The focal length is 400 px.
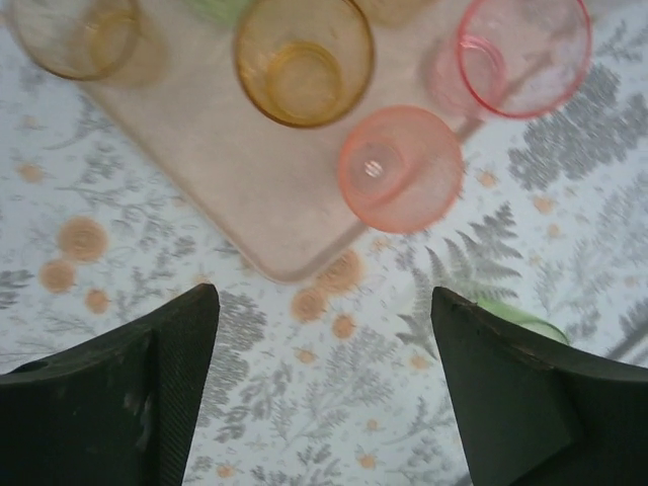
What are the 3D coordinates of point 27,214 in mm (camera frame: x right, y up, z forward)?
(-247, 25, 331)

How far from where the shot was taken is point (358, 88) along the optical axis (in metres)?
0.245

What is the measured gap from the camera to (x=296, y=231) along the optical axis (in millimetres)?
343

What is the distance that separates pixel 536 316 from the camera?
375mm

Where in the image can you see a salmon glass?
(400,167)

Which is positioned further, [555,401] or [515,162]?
[515,162]

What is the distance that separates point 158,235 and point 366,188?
18.3 cm

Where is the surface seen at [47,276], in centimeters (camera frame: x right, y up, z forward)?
(-23.8, -2.9, 34.2)

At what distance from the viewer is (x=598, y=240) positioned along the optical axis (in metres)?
0.365

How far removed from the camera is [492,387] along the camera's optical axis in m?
0.094

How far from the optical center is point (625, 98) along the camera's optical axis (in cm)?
34.0

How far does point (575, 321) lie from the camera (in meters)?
0.380

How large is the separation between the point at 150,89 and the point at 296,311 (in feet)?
0.728

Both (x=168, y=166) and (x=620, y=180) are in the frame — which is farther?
(x=620, y=180)

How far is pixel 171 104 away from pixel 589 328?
1.422 ft

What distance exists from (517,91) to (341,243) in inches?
7.78

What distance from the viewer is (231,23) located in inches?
12.13

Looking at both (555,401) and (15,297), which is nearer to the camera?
(555,401)
